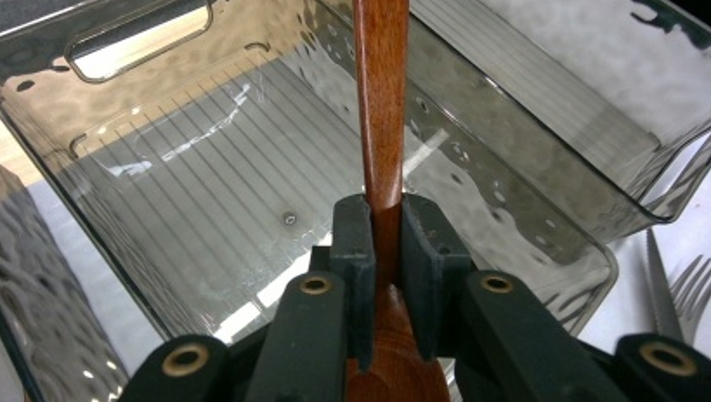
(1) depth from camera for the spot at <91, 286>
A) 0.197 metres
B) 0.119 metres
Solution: A)
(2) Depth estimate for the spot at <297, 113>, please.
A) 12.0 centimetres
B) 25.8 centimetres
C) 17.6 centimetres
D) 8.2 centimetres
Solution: B)
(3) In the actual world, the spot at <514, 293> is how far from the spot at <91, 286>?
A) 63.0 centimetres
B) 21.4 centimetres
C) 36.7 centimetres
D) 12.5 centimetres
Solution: B)
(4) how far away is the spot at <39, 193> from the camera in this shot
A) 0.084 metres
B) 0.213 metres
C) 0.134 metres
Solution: B)
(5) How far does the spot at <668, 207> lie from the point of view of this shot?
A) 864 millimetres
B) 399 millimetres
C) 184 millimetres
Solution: C)
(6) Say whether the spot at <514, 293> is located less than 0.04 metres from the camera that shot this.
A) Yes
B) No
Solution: B)
